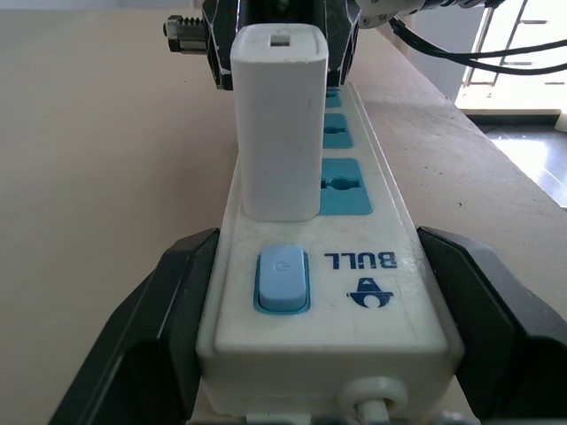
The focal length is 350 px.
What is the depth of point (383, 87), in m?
0.289
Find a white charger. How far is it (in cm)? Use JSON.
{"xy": [279, 124], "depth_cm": 8.4}
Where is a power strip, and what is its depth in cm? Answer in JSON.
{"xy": [354, 266], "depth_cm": 8.8}
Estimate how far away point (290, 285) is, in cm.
7.9
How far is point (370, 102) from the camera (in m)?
0.263
